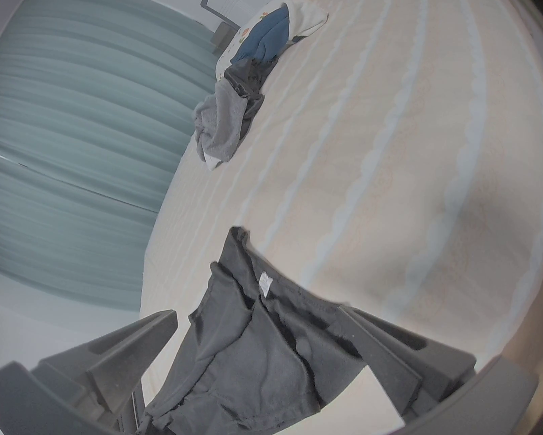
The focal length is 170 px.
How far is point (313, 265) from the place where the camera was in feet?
0.520

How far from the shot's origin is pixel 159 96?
3.449 ft

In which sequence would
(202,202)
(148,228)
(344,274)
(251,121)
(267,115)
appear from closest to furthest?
(344,274), (267,115), (251,121), (202,202), (148,228)

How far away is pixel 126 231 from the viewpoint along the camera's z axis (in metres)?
1.365

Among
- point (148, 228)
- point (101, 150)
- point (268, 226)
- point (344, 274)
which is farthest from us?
point (148, 228)

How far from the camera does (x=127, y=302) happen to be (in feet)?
5.477

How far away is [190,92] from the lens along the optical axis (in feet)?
3.785

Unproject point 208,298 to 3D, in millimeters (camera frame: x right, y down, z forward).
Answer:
(-98, 130, 252)

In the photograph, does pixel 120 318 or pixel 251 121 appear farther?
pixel 120 318

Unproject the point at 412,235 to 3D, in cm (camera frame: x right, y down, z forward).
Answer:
(9.9, 1.2, 10.5)

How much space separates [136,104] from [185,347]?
5.284 ft

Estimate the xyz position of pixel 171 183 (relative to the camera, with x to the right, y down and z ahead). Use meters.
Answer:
(-0.689, -0.246, 1.093)

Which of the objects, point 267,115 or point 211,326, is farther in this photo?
point 267,115

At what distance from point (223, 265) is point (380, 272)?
0.205 meters

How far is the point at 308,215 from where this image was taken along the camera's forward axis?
0.594ft

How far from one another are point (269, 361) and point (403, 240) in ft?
0.502

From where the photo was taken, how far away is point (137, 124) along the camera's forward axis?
1059 millimetres

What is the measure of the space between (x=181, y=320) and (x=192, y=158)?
2.271 feet

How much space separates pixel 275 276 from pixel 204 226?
0.812 ft

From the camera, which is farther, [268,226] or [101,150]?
[101,150]

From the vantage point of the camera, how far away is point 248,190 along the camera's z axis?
0.280m

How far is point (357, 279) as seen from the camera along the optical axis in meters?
0.126

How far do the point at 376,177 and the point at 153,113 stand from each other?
1.604m
